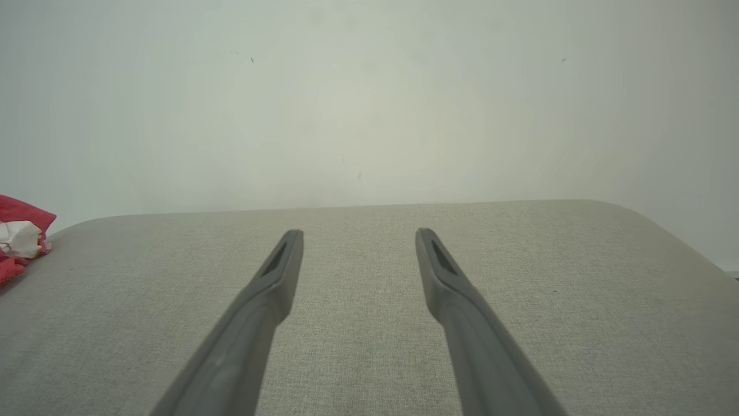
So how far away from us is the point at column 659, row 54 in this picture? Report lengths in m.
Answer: The depth is 0.454 meters.
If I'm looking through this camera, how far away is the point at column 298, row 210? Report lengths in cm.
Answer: Estimated at 47.6 centimeters.
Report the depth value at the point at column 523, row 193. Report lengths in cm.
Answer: Looks like 59.1 centimeters.
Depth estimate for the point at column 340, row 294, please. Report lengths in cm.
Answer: It's roughly 28.2 centimeters from the lens.
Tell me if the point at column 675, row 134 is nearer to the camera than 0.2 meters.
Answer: No
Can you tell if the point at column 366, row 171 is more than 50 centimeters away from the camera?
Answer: Yes
